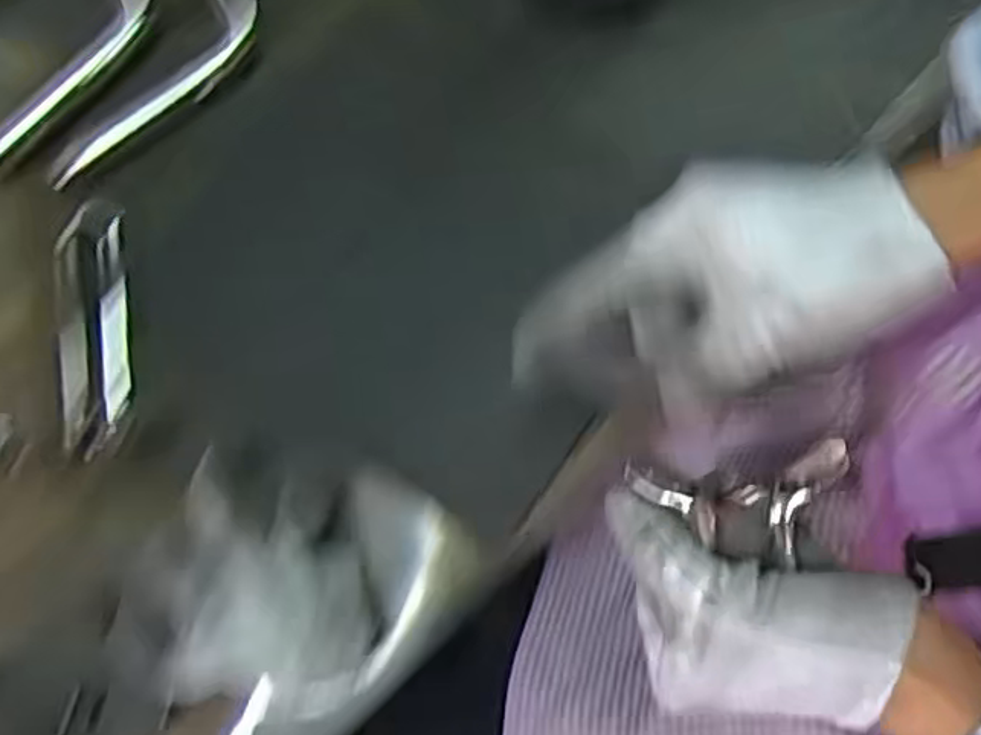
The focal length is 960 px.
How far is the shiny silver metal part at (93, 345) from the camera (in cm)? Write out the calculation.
Edge pixels: (87, 200), (100, 450)
Physical span ≈ 10.9 cm
Span in pixels = √((100 − 87)² + (450 − 200)²) = 250 px
Distance from the camera = focal length × physical span ÷ span in pixels = 960 × 10.9 ÷ 250 = 41.9 cm
